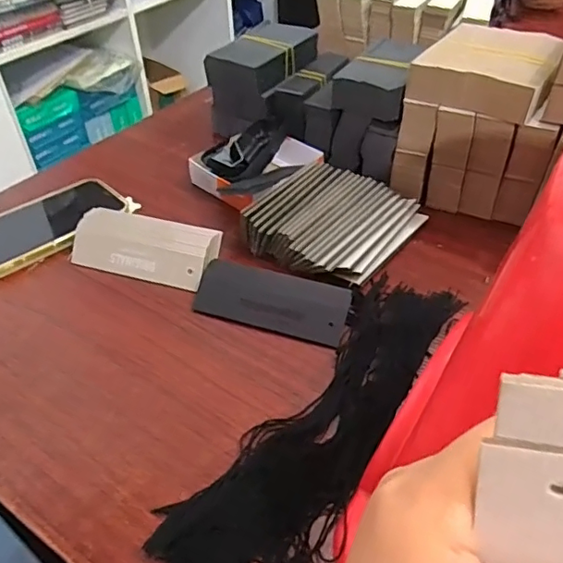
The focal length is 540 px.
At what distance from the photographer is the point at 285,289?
0.450 meters

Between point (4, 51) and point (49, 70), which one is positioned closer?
point (4, 51)

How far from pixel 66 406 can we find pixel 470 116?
0.413 meters

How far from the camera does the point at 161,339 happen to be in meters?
0.429

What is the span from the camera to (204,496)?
0.317 meters

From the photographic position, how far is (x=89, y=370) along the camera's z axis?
40.0cm

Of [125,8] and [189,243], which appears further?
[125,8]

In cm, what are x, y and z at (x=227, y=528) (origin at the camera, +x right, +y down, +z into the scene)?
(-3.1, 14.1, 30.2)

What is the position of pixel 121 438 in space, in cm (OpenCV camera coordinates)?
(-10.8, 10.6, 36.0)

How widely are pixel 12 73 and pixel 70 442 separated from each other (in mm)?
1404

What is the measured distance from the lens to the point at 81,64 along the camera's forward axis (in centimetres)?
155.4

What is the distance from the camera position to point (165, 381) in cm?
39.7

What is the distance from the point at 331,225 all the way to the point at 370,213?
4.4 centimetres

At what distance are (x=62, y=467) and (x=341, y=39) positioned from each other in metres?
0.689

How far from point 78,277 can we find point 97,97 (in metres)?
1.289

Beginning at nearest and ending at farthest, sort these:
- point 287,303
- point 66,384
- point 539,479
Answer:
point 539,479, point 66,384, point 287,303

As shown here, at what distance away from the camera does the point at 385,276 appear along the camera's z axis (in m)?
0.486

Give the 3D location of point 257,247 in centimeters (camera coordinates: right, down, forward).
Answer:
(-2.2, -3.1, 49.6)

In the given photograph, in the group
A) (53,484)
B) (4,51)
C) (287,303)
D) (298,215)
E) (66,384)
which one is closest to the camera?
(53,484)

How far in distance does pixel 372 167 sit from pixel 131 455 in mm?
372

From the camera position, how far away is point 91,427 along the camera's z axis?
364 millimetres

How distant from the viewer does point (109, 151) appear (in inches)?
26.71
